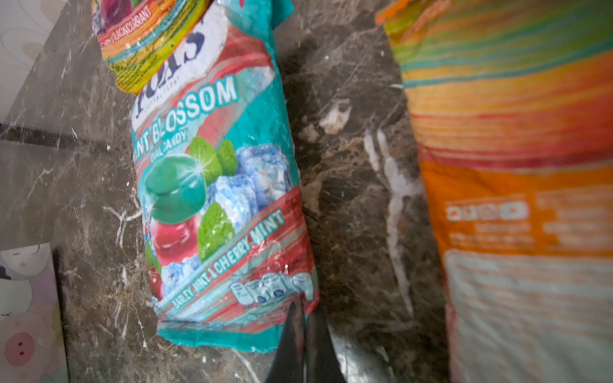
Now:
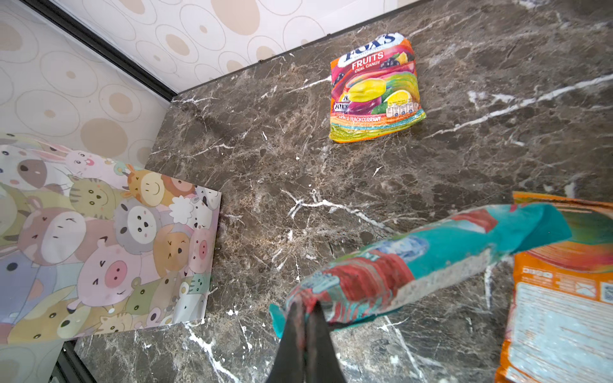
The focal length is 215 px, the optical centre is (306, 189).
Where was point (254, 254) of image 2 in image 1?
[98, 321]
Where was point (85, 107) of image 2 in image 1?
out of view
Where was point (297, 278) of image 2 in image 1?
[144, 344]
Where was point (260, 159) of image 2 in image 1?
[77, 170]
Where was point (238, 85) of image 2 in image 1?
[40, 76]
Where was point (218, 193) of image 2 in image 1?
[42, 247]
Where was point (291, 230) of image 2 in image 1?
[124, 267]
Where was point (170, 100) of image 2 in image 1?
[1, 136]
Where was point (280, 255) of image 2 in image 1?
[121, 313]
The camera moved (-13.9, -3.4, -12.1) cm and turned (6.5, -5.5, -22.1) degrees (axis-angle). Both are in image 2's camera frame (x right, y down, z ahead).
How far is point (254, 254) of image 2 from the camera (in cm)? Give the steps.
Match in image 1: (98, 321)
Lens distortion: small, but non-square pixels can throw off triangulation
Estimated depth ≈ 34.5 cm
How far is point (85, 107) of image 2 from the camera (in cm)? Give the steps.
Match in image 1: out of view, so can't triangulate
Estimated depth ≈ 58.9 cm
